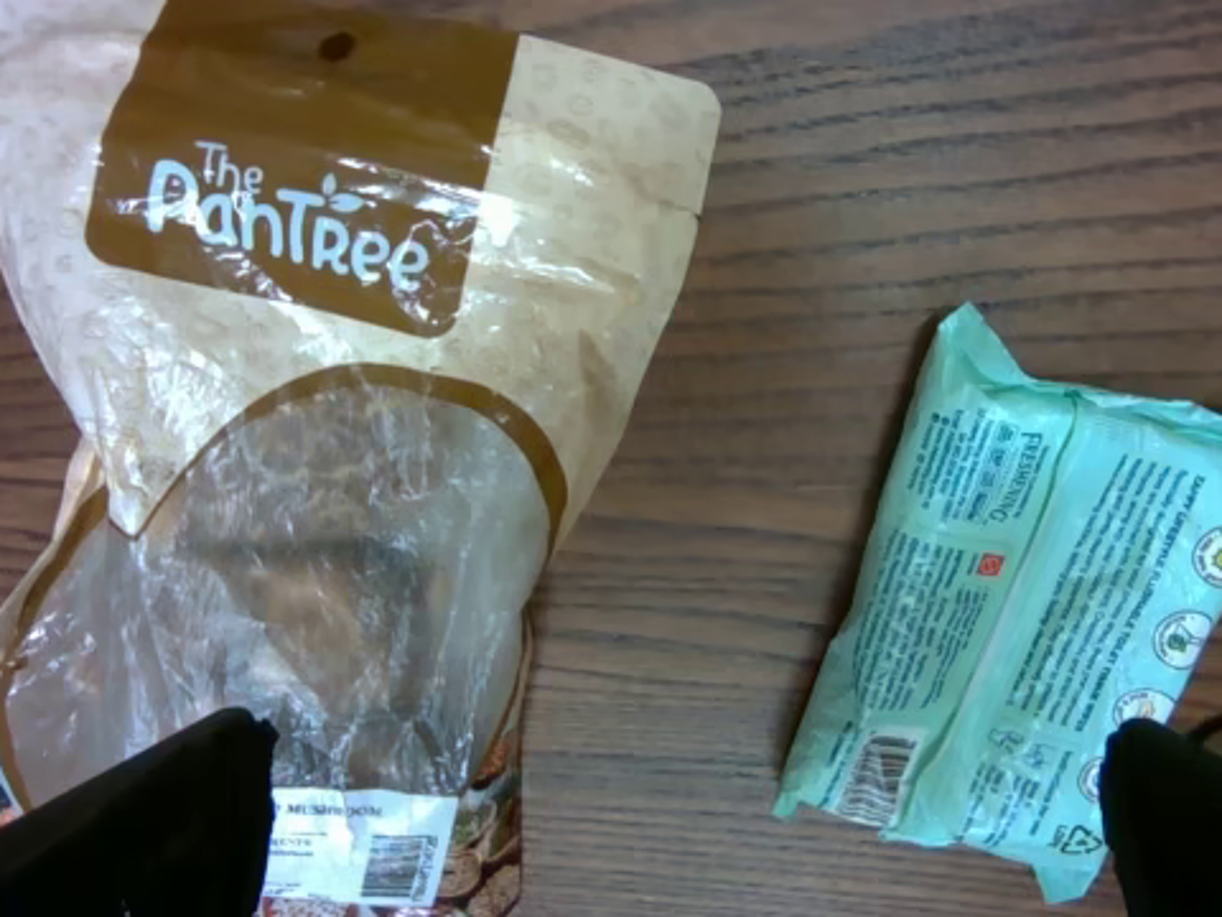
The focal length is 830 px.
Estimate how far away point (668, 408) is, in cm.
19.3
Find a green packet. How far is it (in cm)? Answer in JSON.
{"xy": [1080, 505], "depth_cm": 16.7}
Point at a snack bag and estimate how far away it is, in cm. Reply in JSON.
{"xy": [334, 212], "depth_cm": 16.0}
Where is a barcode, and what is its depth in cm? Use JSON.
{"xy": [871, 793], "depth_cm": 19.0}
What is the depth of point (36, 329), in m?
0.160
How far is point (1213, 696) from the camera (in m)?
0.202
